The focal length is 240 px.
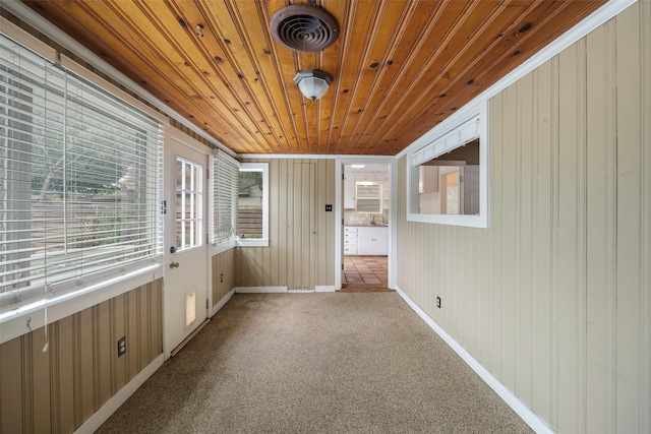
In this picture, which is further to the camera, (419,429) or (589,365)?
(419,429)

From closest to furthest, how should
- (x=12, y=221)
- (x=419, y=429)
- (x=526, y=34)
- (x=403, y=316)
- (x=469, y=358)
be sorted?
(x=12, y=221), (x=526, y=34), (x=419, y=429), (x=469, y=358), (x=403, y=316)

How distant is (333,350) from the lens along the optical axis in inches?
92.4

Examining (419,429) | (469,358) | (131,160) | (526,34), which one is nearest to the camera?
(526,34)

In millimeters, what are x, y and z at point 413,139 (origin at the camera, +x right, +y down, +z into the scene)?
(1166, -1025, 3189)

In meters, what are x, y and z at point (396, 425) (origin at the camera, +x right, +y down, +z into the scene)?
(0.45, 1.33, 1.53)

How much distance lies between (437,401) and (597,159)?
1776mm

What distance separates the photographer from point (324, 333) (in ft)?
8.72

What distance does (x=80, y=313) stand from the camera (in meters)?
1.39

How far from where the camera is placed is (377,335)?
2.63 metres

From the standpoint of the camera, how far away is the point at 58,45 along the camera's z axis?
1.29 m

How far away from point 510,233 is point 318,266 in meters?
2.82

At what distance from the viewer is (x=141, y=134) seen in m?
1.87

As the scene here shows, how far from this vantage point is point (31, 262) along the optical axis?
1.18m

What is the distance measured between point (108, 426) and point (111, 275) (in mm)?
924

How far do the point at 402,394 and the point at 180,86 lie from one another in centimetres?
284

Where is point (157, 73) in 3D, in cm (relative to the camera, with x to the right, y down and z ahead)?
(-115, -98, 165)

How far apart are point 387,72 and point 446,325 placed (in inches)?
97.3

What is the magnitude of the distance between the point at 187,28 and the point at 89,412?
2261mm

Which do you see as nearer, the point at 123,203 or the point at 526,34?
the point at 526,34

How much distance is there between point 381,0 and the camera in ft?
3.48

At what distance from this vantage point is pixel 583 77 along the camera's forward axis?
48.6 inches

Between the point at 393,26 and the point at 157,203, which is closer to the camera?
the point at 393,26
